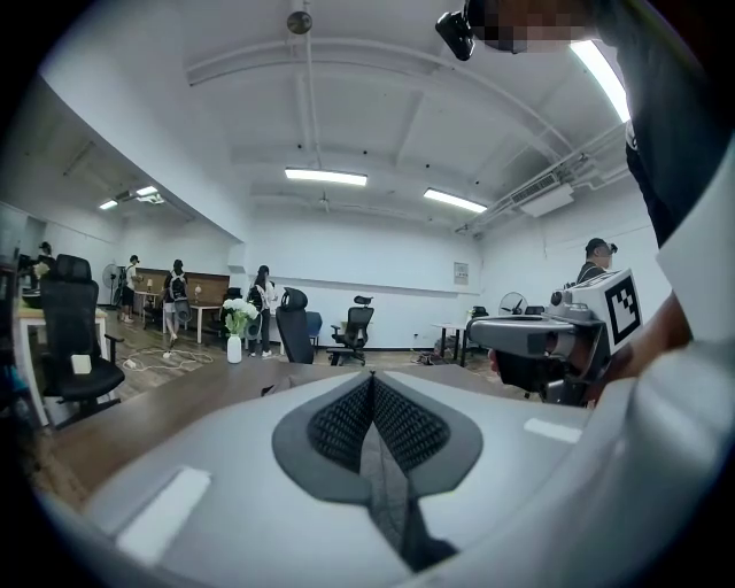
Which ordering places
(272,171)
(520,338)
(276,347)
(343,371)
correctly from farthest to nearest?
(276,347) → (272,171) → (343,371) → (520,338)

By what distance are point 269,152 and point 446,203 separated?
3561 mm

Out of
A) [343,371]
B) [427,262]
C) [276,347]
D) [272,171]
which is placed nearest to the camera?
[343,371]

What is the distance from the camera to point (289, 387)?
37.4 cm

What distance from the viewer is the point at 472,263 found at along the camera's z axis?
13.544ft

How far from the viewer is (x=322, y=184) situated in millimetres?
2978

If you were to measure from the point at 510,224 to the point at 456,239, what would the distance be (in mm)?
1359

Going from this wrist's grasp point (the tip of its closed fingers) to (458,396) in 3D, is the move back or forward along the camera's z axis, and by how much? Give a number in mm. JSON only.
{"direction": "back", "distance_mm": 48}

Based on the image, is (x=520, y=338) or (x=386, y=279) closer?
(x=520, y=338)

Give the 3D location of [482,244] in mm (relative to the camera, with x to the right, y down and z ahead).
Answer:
(3057, -1282, 4137)

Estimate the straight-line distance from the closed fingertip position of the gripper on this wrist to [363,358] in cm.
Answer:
312.4

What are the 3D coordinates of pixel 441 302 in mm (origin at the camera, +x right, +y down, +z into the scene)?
(1693, 271, 3929)

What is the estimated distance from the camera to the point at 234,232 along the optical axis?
2671 mm

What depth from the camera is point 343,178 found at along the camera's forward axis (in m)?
2.201

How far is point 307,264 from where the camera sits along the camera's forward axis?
11.272 feet

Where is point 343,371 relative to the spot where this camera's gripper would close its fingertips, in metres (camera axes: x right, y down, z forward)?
(-0.123, 0.300, 0.607)

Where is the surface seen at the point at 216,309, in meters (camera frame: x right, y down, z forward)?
(-3.275, 0.391, 2.976)

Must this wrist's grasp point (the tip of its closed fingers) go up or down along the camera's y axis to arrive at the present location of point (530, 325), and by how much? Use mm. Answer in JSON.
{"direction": "up", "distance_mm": 22}

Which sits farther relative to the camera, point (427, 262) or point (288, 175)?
point (427, 262)

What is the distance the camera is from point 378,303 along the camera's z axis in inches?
144.67

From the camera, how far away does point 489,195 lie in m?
2.886

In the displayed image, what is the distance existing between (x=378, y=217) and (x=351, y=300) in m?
1.949

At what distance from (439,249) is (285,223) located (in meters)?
3.576

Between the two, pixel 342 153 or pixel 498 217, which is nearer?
pixel 342 153

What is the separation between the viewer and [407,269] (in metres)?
3.796

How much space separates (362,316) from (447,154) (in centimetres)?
297.7

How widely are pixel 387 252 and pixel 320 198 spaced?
6.004 feet
